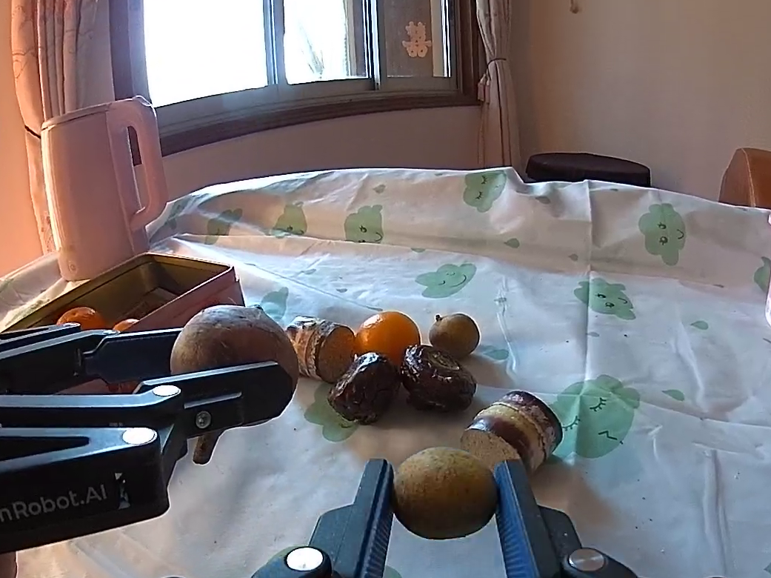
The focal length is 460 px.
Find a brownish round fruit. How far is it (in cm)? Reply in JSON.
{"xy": [87, 320], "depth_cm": 26.4}
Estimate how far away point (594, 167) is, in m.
1.827
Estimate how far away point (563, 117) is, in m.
2.218
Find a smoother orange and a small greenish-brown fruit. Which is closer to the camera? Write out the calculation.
Smoother orange: pixel (387, 333), depth ≈ 23.8 cm
Small greenish-brown fruit: pixel (444, 493), depth ≈ 10.4 cm
Comparison: 10.4 < 23.8
Answer: small greenish-brown fruit
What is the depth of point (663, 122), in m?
1.917
